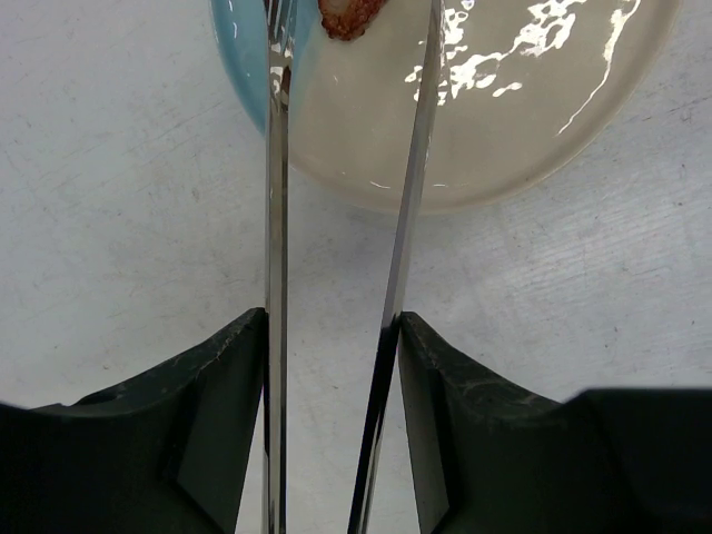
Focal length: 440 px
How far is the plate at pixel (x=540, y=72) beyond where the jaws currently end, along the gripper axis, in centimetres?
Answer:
11.3 centimetres
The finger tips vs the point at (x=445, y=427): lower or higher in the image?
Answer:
higher
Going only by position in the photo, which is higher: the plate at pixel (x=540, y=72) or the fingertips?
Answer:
the plate at pixel (x=540, y=72)
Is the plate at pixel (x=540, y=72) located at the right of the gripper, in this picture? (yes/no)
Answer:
yes
